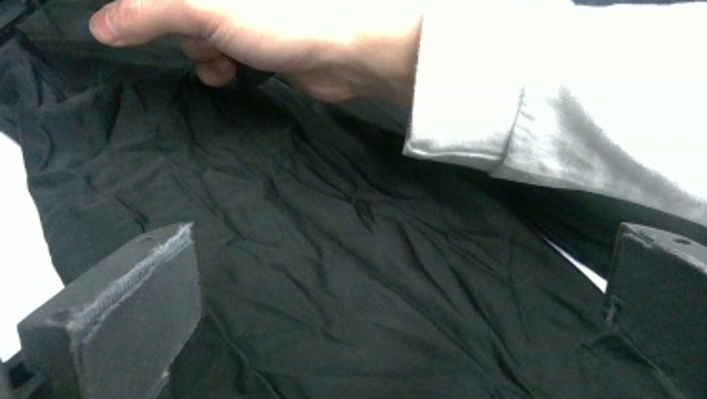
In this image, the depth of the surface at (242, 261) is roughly 173mm.
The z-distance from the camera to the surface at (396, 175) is 235mm.
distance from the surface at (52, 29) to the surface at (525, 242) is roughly 318mm
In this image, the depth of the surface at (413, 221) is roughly 211mm.
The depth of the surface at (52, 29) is 272mm.
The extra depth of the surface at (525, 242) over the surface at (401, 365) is 57mm.
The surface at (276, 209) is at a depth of 199mm.
